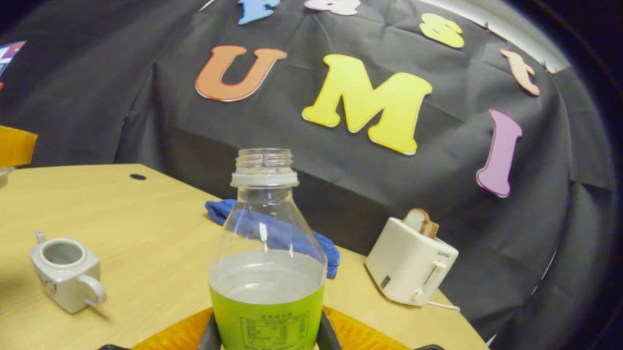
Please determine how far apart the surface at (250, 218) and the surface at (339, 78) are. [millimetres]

699 mm.

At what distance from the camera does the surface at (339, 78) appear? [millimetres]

674 mm.

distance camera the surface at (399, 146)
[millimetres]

612 mm.

